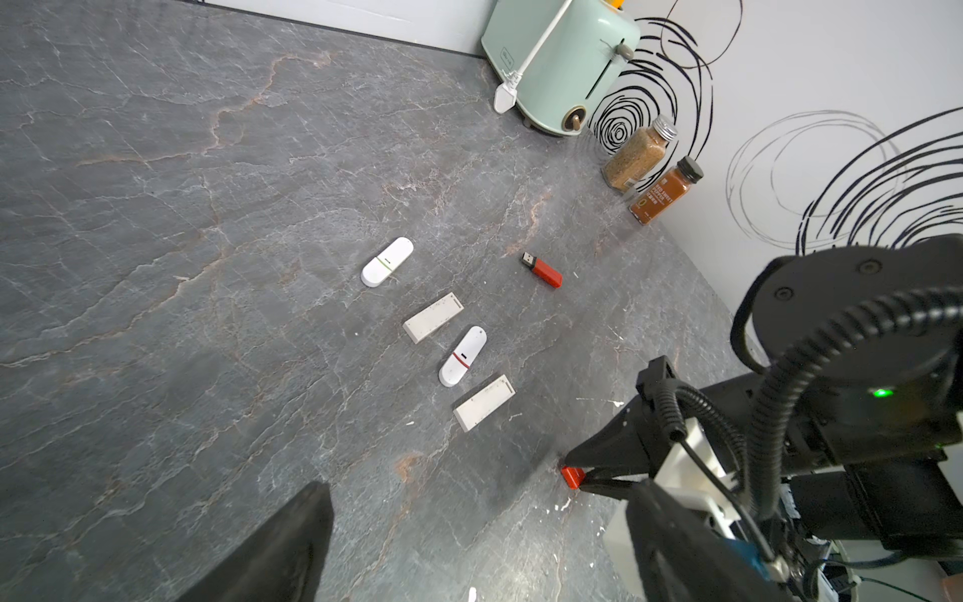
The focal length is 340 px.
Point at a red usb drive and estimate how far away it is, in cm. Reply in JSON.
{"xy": [539, 268], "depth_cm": 37.9}
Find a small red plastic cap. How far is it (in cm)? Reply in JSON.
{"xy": [573, 475], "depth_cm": 27.6}
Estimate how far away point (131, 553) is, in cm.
15.0
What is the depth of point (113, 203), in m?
0.208
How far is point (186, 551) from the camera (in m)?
0.158
